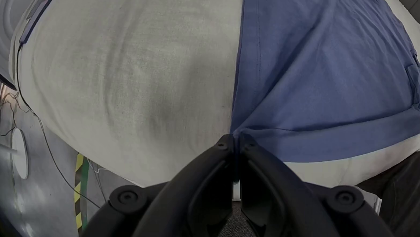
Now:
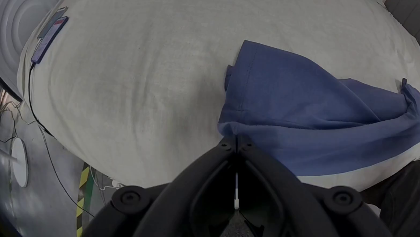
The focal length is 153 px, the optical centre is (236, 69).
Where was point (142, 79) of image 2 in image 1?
[120, 40]
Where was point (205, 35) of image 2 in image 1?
out of view
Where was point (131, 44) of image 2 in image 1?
[113, 5]
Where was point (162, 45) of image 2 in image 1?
[146, 3]
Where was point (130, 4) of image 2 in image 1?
out of view
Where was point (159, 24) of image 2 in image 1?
out of view
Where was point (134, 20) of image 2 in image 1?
out of view
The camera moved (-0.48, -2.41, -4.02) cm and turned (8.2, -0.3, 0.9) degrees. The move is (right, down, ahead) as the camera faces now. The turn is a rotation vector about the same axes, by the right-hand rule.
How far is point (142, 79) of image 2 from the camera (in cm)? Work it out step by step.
Same point in image 1: (120, 40)
Lens distortion: too large to triangulate
Depth by eye ≈ 18.8 cm
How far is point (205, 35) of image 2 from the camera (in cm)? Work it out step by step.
Same point in image 1: out of view, so can't triangulate
Depth by eye ≈ 25.0 cm
